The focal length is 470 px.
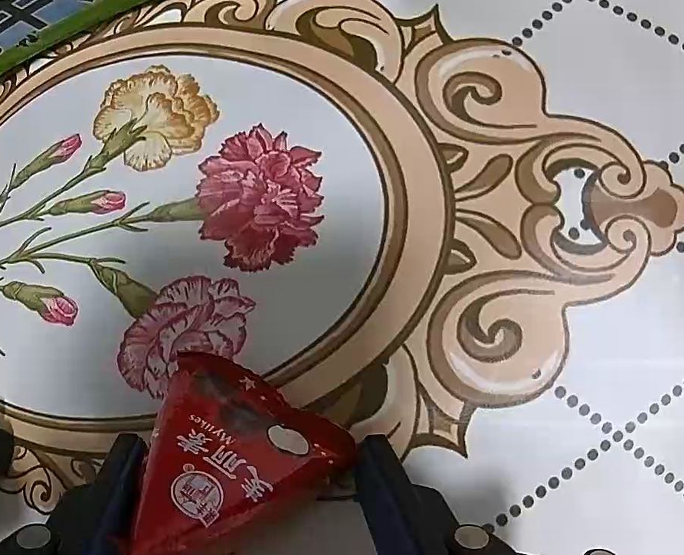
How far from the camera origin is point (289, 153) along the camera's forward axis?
14.4 cm

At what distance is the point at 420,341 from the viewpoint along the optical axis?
128mm

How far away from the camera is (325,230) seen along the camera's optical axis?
13.9 cm

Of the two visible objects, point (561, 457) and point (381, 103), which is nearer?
point (561, 457)

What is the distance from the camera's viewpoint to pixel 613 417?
0.115 meters

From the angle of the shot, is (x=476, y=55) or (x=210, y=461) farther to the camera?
(x=476, y=55)

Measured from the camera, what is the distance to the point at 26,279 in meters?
0.150

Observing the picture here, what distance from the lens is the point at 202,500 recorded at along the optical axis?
90 mm

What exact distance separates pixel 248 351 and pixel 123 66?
12.4 cm

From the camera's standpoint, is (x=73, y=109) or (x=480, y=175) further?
(x=73, y=109)

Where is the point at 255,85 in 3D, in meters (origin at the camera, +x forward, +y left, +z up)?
(0.150, 0.027, 0.065)

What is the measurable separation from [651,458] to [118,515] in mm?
139

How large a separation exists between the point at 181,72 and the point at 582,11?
0.140 meters

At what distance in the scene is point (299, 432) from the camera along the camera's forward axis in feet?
0.360

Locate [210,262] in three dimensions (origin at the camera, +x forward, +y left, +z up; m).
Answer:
(0.142, 0.040, 0.005)

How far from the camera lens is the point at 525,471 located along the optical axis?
115 mm

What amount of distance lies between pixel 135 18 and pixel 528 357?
18.8cm

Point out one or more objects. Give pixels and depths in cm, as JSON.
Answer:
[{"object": "red pyramid-shaped packet", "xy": [239, 471], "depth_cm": 9.7}]
